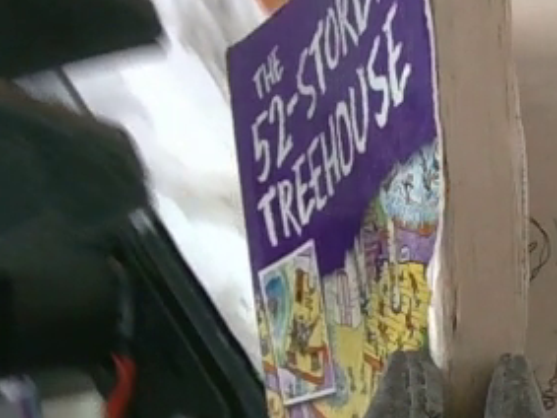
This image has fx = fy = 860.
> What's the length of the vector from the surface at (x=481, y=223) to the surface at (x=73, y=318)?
about 31cm
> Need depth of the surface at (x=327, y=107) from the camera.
about 19cm
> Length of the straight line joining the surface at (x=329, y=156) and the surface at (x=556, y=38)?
about 8cm
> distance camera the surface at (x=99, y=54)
about 22cm
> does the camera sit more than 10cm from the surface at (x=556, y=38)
yes
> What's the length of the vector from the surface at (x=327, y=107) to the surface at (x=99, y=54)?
about 6cm
